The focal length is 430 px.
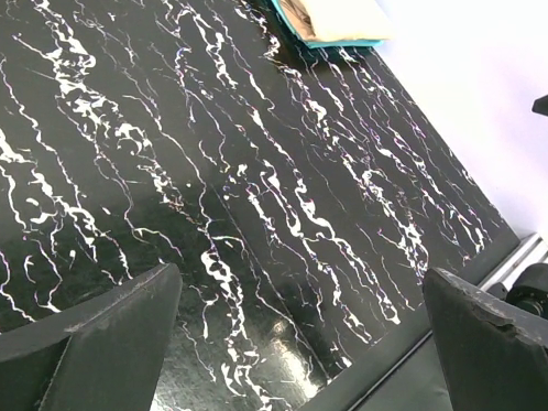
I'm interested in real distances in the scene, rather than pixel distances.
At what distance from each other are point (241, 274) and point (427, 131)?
0.52 m

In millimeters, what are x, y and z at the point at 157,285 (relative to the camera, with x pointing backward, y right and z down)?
(-129, -34, 24)

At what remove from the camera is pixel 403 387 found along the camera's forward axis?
1.705 feet

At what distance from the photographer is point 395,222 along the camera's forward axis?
66.2 cm

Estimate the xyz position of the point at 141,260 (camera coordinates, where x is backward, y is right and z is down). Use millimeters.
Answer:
(-467, -141, 59)

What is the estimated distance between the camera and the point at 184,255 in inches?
19.30

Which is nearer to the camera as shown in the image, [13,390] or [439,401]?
[13,390]

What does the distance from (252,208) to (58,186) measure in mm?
221

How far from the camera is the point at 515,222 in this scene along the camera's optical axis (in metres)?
0.84

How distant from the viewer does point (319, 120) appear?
0.70 meters

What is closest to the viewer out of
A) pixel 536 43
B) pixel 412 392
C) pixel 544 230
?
pixel 412 392

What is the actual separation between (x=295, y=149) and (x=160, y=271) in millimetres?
529

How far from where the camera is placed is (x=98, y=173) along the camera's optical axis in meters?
0.50

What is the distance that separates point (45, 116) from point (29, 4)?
177mm

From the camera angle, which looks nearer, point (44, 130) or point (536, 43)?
point (44, 130)

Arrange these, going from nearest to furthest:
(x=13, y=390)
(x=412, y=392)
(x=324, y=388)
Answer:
(x=13, y=390) < (x=324, y=388) < (x=412, y=392)

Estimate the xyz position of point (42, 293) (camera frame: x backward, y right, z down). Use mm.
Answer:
(-413, -216, 83)

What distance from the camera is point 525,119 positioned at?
0.78m

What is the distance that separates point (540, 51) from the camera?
2.366ft

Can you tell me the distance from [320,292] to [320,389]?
0.12 metres

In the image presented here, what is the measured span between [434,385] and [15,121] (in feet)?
1.94

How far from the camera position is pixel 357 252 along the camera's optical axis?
0.60 meters
